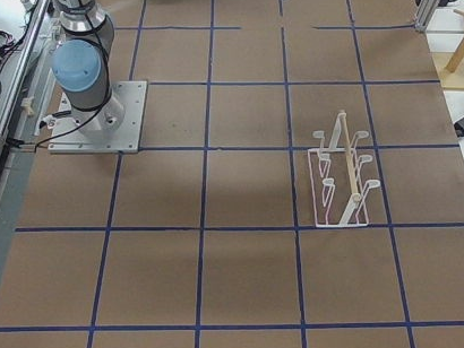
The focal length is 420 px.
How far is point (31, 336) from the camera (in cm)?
93.6
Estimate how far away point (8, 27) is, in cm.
235.3
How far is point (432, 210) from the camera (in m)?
1.082
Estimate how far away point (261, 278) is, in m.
0.999
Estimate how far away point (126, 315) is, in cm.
95.9
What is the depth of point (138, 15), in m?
1.448
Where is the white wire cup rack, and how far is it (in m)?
(340, 190), 1.110 m
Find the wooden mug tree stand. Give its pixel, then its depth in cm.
(461, 68), 140.3 cm
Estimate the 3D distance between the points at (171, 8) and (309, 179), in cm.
81.4
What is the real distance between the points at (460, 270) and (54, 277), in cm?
97.8
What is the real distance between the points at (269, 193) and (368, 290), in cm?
34.2
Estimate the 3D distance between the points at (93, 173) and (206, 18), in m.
0.674
